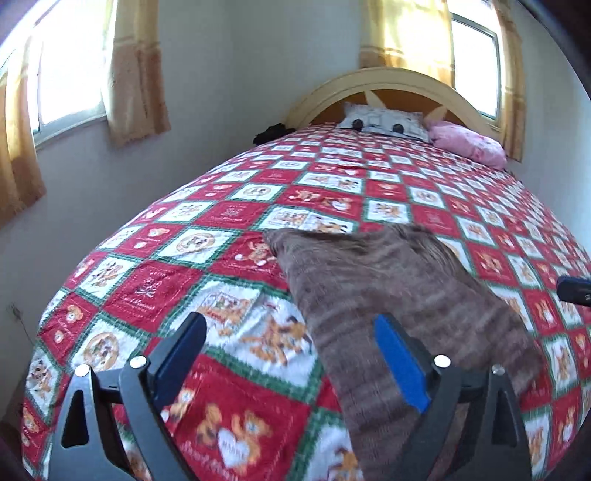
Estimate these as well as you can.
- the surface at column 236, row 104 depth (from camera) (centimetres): 168.9
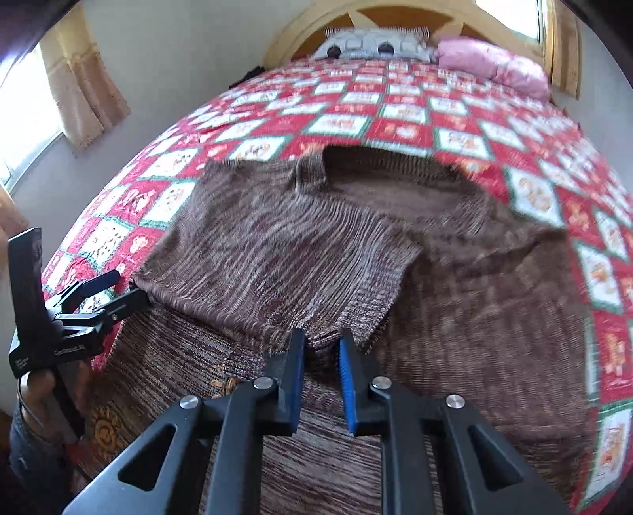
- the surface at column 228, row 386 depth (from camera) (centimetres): 13.9
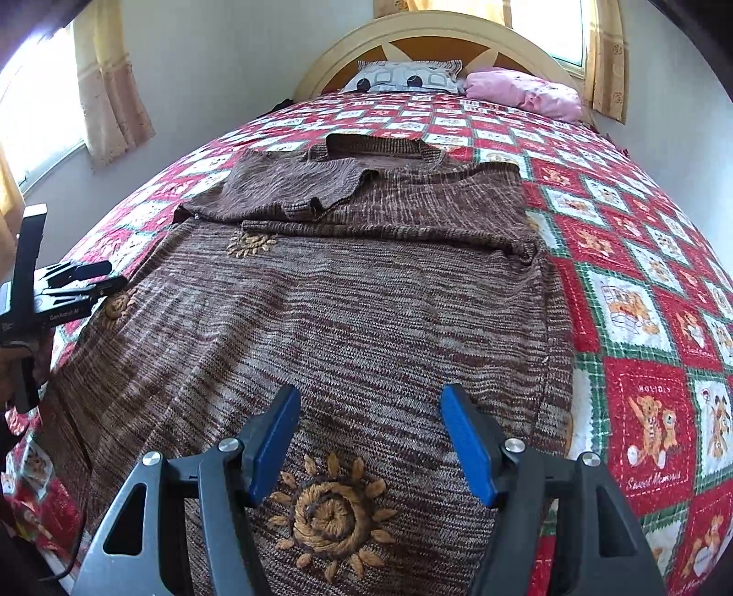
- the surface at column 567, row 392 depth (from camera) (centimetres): 10.4
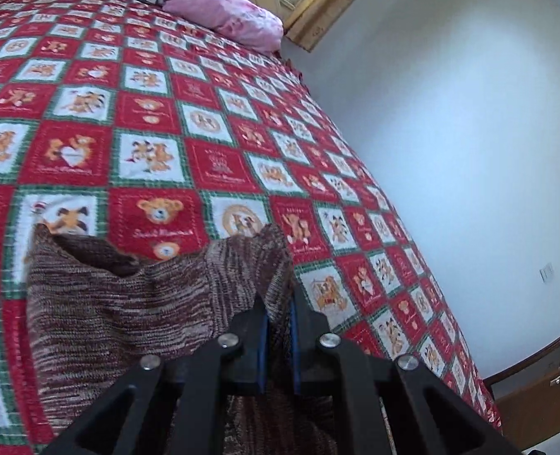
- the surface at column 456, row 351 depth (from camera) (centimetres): 42.5
